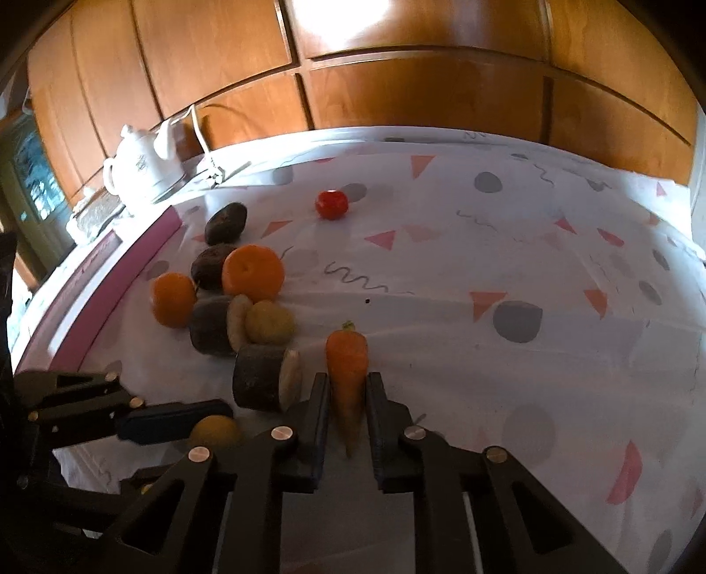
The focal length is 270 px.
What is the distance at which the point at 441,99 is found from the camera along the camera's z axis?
0.295 meters

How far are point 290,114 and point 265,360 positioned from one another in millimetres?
455

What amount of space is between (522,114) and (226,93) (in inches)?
20.10

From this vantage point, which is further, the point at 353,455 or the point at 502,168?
the point at 502,168

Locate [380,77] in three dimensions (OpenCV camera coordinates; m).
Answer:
(0.050, -0.344, 0.294)

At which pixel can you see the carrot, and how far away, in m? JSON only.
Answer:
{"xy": [347, 375], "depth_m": 0.117}

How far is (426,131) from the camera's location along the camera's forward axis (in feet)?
1.074

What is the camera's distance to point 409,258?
183mm

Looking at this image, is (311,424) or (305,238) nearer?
(311,424)

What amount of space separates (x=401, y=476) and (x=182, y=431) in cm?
9.8

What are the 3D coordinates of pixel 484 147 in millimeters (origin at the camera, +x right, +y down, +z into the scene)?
(190, -223, 293)

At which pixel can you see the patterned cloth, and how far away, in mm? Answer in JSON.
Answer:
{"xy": [508, 247], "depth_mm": 175}

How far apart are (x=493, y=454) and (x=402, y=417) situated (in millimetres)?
35

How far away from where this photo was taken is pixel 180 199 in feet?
1.086

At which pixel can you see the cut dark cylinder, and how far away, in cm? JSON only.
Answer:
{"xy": [265, 382], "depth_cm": 10.3}

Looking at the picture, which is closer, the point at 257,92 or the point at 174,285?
the point at 174,285

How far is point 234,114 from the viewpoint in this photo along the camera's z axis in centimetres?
39.2

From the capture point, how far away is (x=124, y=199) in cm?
38.5

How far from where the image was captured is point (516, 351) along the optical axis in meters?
0.121

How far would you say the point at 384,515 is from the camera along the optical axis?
0.275ft
